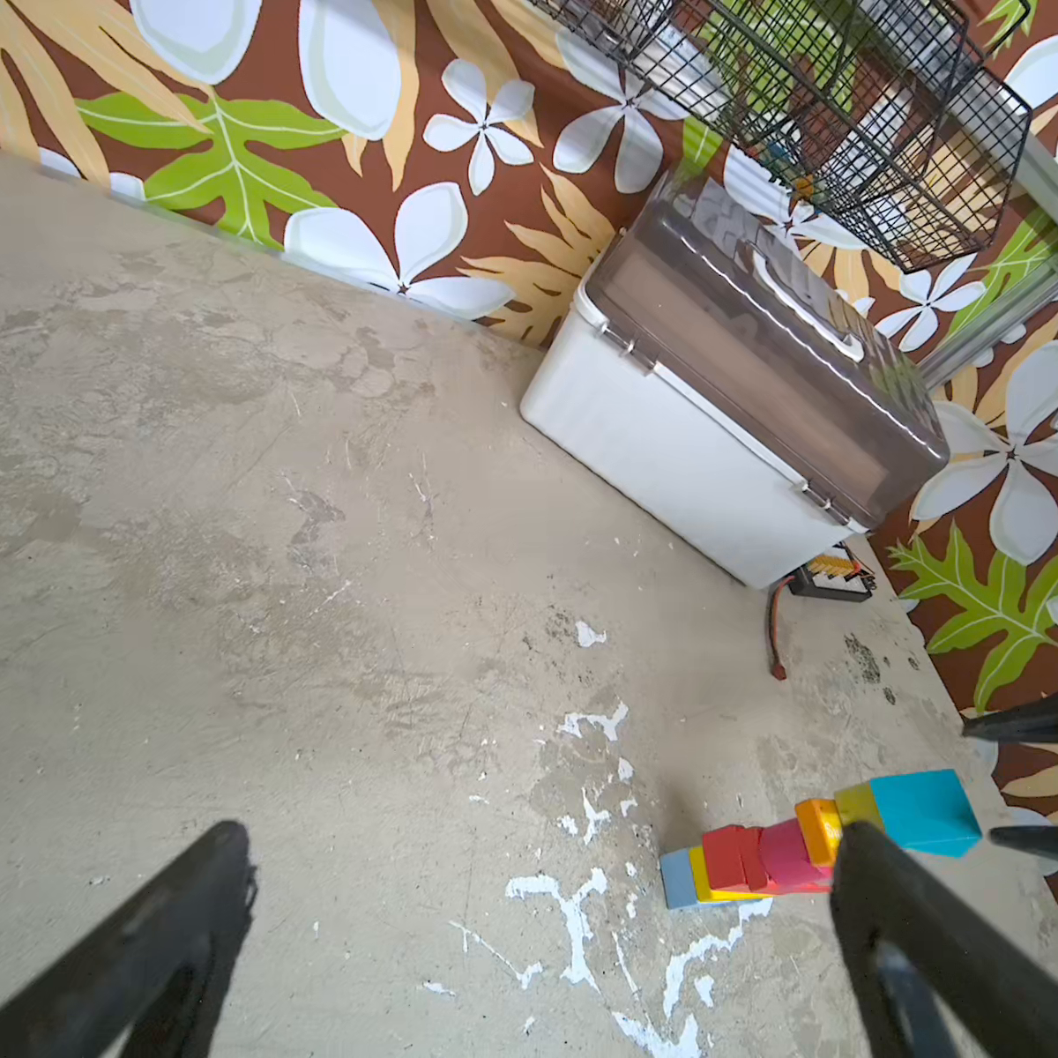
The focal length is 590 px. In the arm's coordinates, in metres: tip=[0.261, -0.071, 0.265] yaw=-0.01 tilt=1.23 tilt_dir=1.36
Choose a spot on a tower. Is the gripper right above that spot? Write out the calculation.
Tower: pixel (753, 860)
Where the gripper would land: (244, 1002)
Offset right in the image ≈ 0.241 m
Offset up in the image ≈ 0.061 m
Image right, in the arm's axes = (cos(yaw), sin(yaw)) = (cos(-0.01), sin(-0.01)) = (1.000, -0.010)
Image up, in the arm's axes = (-sin(yaw), cos(yaw)) = (0.010, 1.000)
Move = offset right × image right + offset up × image up = 0.241 × (1.000, -0.010) + 0.061 × (0.010, 1.000) = (0.242, 0.059) m
Goal = tip + move = (0.261, -0.071) + (0.242, 0.059) = (0.503, -0.012) m
Distance to move = √(0.242² + 0.059²) = 0.249 m
Lined up (within 0.02 m)? 0.249 ≥ 0.02, so no
